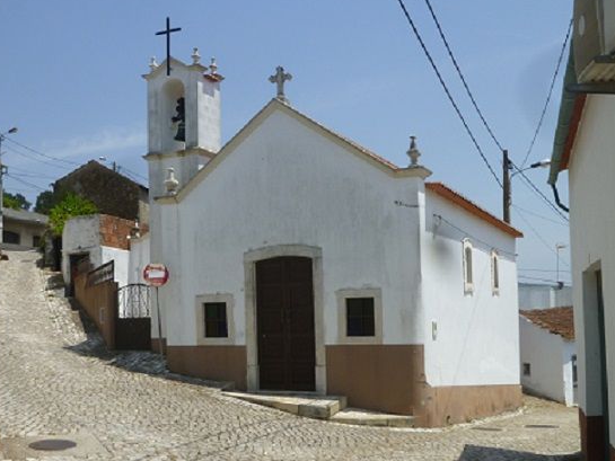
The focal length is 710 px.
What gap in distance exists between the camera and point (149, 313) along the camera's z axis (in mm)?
19658

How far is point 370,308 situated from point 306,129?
3.96 m

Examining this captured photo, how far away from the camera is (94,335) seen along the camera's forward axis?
20.4 m

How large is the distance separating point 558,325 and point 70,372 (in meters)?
16.1

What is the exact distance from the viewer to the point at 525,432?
14.1 m

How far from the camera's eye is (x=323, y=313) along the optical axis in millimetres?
14478

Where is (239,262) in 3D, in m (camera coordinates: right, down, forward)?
(-1.47, 0.69, 15.33)

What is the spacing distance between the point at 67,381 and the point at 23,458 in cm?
569

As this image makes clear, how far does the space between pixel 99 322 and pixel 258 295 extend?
288 inches

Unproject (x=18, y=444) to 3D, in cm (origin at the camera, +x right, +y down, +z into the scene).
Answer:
(-372, 276, 874)

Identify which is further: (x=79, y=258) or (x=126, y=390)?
(x=79, y=258)

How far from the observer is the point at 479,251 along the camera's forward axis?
17.5 m

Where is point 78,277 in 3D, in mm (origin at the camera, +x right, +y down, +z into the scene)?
(-7974, 1644, 24174)

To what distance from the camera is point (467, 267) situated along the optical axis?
54.1 ft

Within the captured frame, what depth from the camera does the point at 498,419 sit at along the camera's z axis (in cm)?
1697

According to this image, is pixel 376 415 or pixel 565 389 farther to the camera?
pixel 565 389

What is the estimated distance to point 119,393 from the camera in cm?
1270

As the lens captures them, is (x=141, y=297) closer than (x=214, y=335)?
No

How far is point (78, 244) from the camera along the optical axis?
86.5 feet

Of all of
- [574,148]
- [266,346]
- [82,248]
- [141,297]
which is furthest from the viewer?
[82,248]

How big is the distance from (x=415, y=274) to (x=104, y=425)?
6558 millimetres

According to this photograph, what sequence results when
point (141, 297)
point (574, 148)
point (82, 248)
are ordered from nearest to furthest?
1. point (574, 148)
2. point (141, 297)
3. point (82, 248)

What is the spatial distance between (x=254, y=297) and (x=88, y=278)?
30.7ft
